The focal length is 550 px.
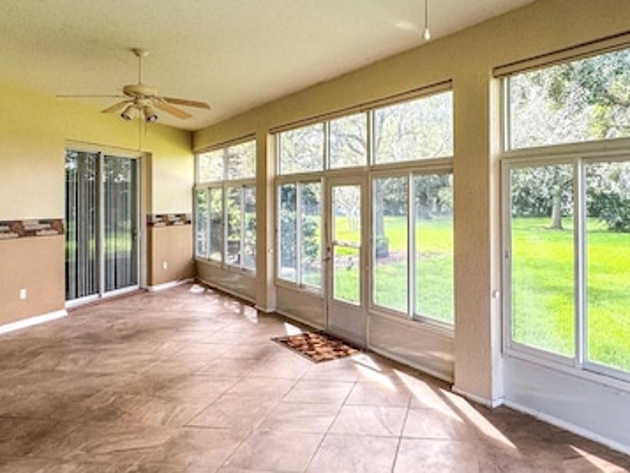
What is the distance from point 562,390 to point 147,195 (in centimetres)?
820

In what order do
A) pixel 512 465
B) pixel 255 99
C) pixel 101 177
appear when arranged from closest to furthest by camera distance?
pixel 512 465, pixel 255 99, pixel 101 177

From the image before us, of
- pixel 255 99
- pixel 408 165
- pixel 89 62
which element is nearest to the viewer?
pixel 408 165

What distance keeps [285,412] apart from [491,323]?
168cm

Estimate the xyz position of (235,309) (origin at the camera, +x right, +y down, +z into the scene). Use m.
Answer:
(-1.12, 1.11, 8.31)

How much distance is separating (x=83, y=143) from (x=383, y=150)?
508 centimetres

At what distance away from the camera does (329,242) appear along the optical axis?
258 inches

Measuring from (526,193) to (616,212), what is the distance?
74cm

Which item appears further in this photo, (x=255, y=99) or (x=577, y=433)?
(x=255, y=99)

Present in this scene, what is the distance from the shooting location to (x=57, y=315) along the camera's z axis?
8.00 m

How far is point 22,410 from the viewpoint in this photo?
14.2 feet

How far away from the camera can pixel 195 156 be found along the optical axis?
35.7 ft

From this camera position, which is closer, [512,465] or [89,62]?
[512,465]

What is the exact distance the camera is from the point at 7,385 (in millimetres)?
4968

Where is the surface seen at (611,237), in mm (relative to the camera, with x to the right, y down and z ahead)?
(1881, -5, 3254)

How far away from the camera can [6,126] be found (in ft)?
24.3

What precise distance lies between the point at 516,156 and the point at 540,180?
0.89ft

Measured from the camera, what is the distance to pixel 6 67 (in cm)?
664

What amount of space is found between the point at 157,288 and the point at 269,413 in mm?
6664

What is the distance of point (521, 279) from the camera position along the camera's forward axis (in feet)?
12.8

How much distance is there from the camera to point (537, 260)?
12.4 ft

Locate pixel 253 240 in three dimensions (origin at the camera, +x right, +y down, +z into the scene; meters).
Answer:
(-0.91, 0.11, 8.96)
